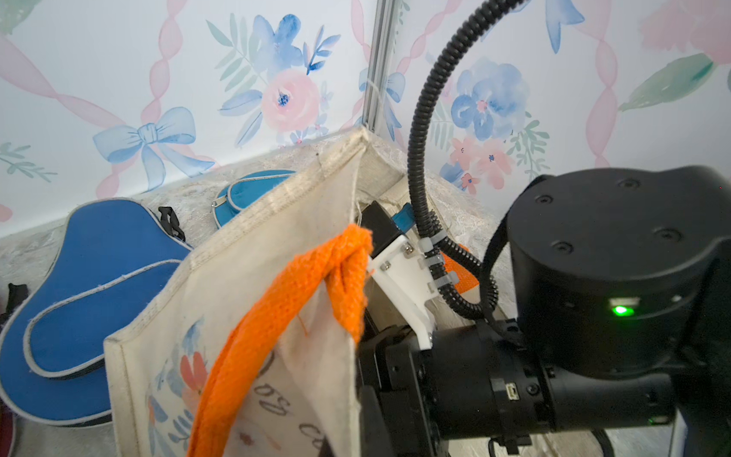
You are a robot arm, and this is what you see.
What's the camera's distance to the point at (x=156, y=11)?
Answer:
39.1 centimetres
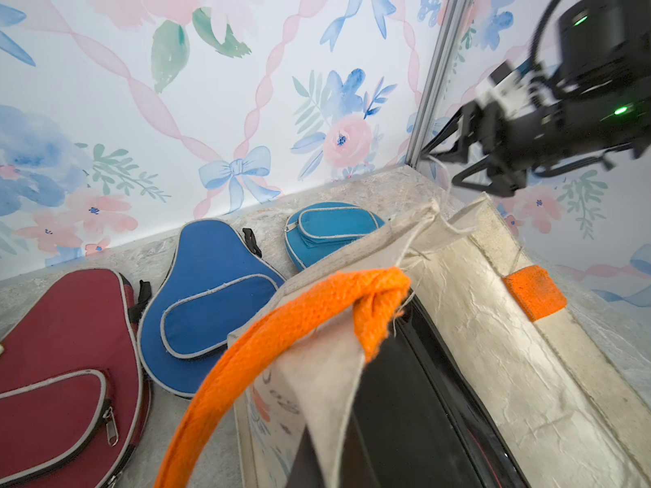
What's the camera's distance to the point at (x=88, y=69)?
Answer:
35.9 centimetres
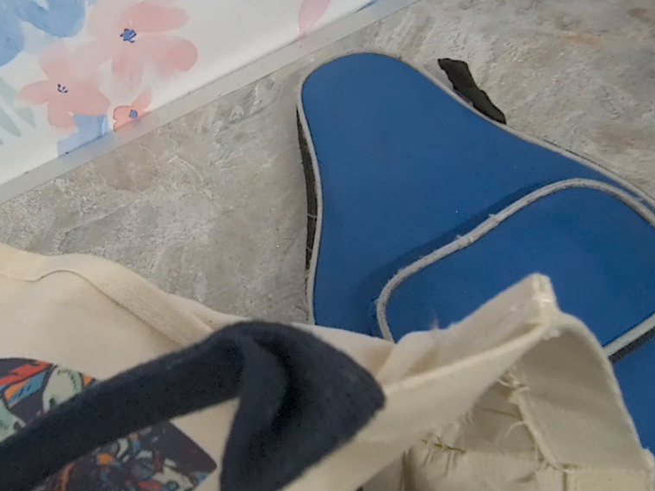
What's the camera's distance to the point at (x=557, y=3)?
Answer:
47.3 centimetres
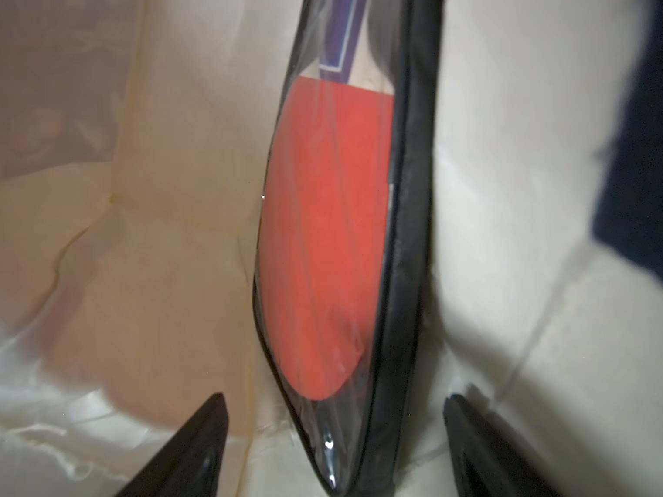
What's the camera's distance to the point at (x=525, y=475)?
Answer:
6.2 centimetres
